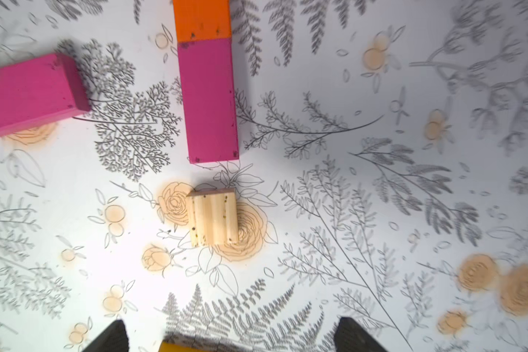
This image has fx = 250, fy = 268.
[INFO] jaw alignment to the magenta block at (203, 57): Left 15 millimeters; up 89 millimeters.
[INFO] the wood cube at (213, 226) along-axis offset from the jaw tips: 64 millimeters.
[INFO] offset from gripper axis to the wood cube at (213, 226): Left 11 millimeters; up 3 millimeters.
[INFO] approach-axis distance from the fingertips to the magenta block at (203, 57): 84 millimeters.
